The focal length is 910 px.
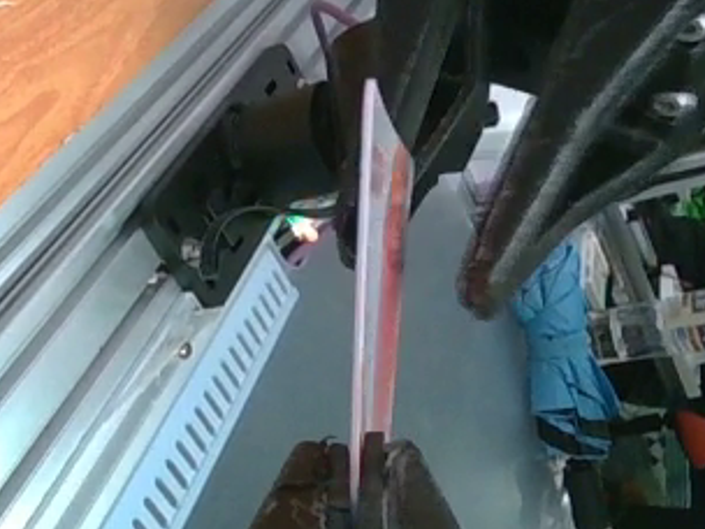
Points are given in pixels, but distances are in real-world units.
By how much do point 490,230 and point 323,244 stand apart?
1.499ft

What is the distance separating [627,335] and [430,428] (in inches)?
18.65

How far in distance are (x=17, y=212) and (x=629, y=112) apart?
28.2 cm

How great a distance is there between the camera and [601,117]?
0.478 ft

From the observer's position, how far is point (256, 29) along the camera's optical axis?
58.0 cm

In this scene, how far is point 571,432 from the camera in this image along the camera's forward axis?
2.776 ft

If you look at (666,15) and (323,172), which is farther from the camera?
(323,172)

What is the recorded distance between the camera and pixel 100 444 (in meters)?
0.40

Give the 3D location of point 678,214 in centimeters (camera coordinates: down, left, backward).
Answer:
(-8.8, -56.6, -157.6)

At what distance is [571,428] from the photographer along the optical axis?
847 mm

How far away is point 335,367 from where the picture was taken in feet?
1.91

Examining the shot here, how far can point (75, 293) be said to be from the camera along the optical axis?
0.40 metres

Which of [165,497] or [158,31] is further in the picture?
[158,31]

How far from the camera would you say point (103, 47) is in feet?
1.46

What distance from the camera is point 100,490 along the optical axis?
39.1cm

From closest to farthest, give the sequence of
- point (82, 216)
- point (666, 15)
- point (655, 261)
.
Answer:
point (666, 15) → point (82, 216) → point (655, 261)

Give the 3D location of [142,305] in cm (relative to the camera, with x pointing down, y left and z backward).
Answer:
(1.9, 10.0, -43.5)

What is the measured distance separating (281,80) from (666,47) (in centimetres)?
44.8

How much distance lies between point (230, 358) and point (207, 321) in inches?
0.97

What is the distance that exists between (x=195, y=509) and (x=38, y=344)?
0.384ft

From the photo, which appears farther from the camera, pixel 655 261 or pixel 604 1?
pixel 655 261

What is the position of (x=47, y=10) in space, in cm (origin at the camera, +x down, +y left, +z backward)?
(-11.9, 14.3, -41.4)

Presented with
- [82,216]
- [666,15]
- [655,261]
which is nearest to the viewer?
[666,15]
